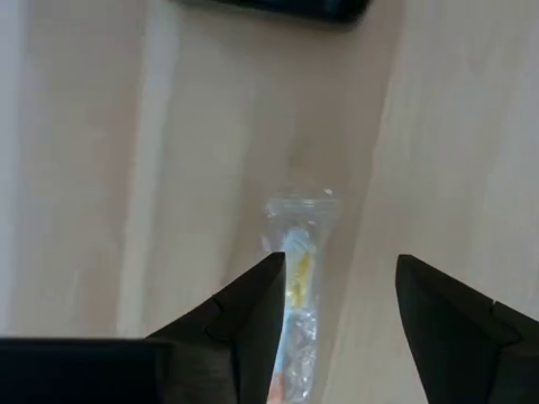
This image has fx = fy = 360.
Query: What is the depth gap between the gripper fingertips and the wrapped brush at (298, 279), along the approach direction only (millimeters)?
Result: I'd say 36mm.
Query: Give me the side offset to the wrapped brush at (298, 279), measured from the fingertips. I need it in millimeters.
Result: It comes to 14mm to the left.
